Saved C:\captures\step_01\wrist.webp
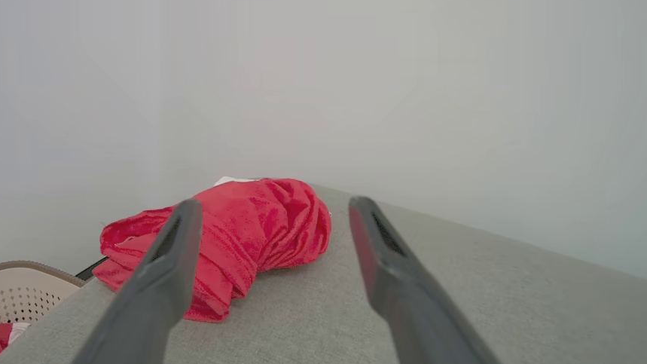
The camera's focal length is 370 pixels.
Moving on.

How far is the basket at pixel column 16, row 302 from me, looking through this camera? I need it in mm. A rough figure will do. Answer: 582 mm
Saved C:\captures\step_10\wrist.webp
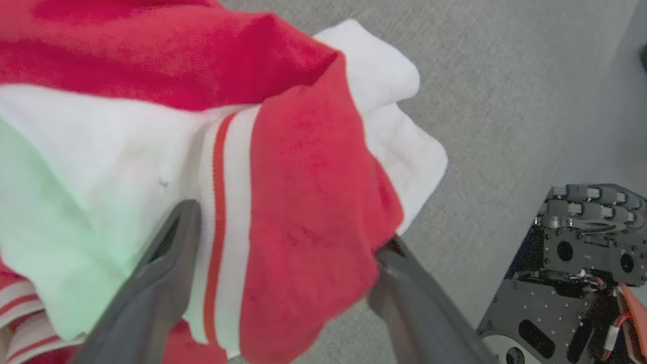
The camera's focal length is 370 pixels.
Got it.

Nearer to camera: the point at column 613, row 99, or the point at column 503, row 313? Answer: The point at column 503, row 313
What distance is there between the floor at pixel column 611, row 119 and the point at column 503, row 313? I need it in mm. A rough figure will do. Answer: 598 mm
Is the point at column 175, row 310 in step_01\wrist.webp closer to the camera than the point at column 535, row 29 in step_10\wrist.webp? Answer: Yep
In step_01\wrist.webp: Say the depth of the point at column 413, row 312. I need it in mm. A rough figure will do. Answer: 72 mm
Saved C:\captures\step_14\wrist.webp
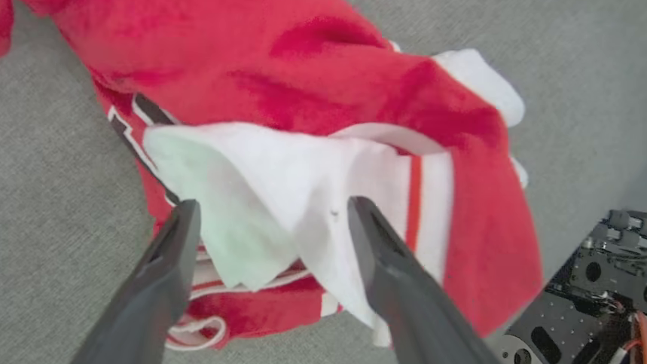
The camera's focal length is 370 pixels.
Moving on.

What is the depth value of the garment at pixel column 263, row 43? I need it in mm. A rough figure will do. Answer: 102 mm
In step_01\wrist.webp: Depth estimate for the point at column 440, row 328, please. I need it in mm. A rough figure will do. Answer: 68 mm
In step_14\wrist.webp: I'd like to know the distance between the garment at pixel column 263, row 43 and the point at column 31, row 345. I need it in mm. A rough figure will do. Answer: 160 mm
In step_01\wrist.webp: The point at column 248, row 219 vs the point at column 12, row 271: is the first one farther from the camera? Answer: Nope
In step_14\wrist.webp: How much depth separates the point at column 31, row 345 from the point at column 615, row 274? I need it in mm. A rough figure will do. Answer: 369 mm
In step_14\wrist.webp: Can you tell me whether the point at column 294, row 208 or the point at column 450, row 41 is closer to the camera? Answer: The point at column 294, row 208
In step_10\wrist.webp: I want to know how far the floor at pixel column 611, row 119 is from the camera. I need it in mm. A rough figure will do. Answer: 826 mm
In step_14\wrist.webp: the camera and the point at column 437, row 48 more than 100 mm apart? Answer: Yep
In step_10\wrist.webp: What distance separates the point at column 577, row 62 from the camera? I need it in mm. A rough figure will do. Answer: 263 mm
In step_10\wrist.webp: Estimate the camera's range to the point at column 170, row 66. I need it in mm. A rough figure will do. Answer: 103 mm
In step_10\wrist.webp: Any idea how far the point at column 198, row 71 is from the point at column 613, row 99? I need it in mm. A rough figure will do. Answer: 986 mm
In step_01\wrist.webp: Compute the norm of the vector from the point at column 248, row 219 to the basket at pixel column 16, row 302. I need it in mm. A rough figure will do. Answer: 561 mm
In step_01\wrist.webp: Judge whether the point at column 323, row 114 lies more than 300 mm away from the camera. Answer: Yep
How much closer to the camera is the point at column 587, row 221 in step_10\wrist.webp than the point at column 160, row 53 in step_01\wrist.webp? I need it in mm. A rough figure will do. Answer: 252 mm
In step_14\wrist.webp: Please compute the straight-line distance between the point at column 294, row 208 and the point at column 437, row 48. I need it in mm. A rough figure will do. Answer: 141 mm
